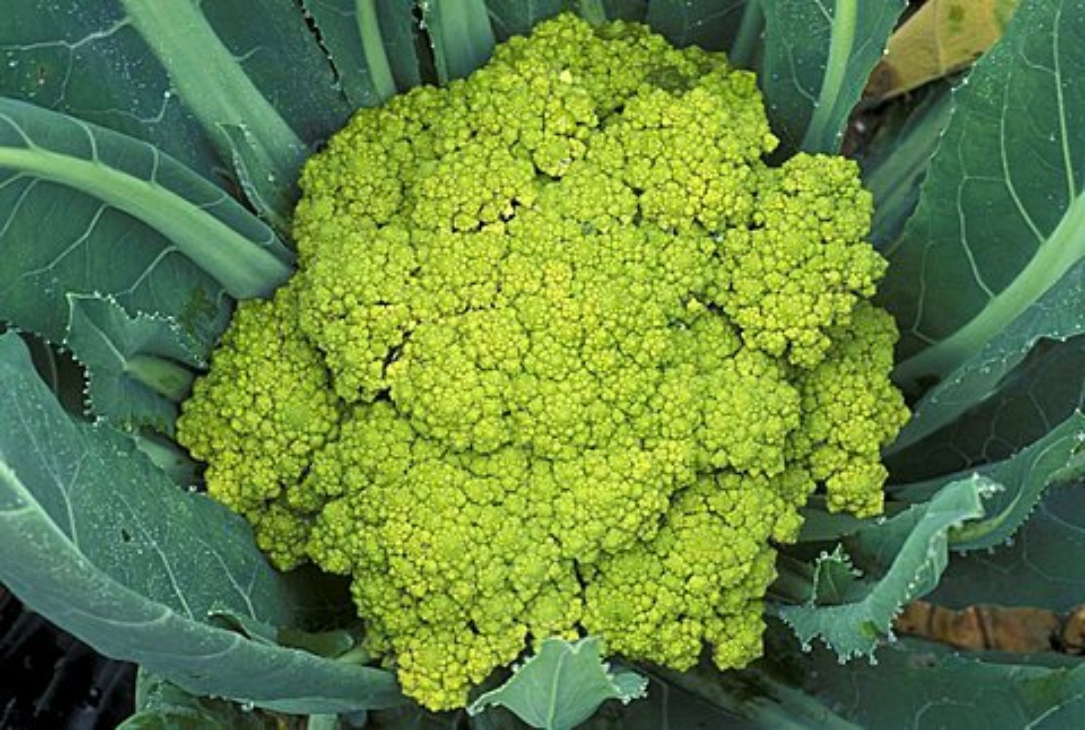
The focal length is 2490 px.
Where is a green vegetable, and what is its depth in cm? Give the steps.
Pixel: (559, 362)
Edges: (261, 532), (864, 193)
Size in pixels = √((864 - 261)² + (532 - 193)²) = 692 px
True size ≈ 18.3 cm
Distance = focal length × true size / size in pixels = 2490 × 18.3 / 692 = 65.8 cm
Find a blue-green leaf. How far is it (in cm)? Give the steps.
Pixel: (900, 577)
Edges: (805, 645), (984, 480)
Size in pixels = √((984 - 805)² + (645 - 480)²) = 243 px
True size ≈ 5.8 cm
Distance = focal length × true size / size in pixels = 2490 × 5.8 / 243 = 59.4 cm
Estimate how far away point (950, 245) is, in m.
0.677
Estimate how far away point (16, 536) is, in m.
0.533
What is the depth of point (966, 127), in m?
0.656
